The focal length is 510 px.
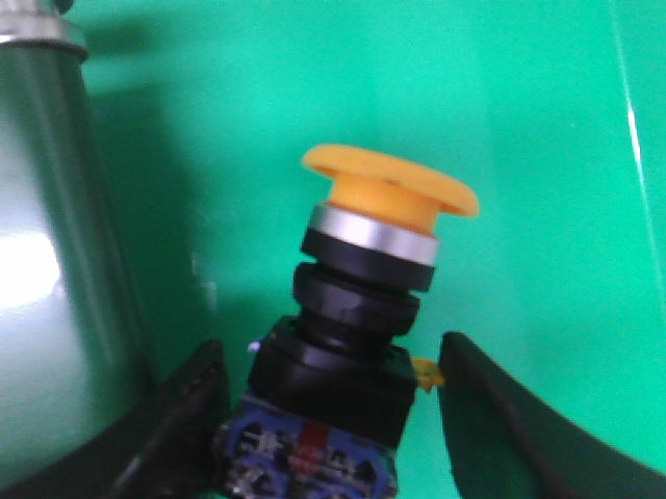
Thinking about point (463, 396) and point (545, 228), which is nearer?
point (463, 396)

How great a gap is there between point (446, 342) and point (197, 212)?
0.09m

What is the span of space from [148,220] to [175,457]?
0.298 feet

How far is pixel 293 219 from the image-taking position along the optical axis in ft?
0.53

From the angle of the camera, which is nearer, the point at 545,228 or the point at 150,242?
the point at 150,242

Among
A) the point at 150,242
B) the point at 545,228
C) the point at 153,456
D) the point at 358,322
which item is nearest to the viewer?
the point at 153,456

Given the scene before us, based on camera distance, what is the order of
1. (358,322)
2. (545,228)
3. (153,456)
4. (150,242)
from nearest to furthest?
(153,456) → (358,322) → (150,242) → (545,228)

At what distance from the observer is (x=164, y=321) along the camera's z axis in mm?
155

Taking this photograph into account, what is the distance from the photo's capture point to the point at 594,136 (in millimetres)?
181

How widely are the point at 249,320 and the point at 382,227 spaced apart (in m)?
0.08

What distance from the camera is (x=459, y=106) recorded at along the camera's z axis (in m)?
0.17

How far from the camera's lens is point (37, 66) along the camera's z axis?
10.4 cm

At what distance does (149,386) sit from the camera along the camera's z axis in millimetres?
115

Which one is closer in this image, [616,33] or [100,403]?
[100,403]

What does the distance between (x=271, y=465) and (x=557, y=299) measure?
128mm

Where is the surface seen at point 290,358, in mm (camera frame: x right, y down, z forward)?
(-7, 23, 96)

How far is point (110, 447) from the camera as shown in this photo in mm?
73

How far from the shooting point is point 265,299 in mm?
160

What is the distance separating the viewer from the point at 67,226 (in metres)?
0.11

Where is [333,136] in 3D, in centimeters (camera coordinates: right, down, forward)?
(0.1, -3.2, 16.4)

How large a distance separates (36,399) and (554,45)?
18.3 cm

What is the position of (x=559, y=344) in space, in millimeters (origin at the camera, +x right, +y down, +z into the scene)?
(80, 37, 180)

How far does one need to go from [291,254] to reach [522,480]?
103 mm
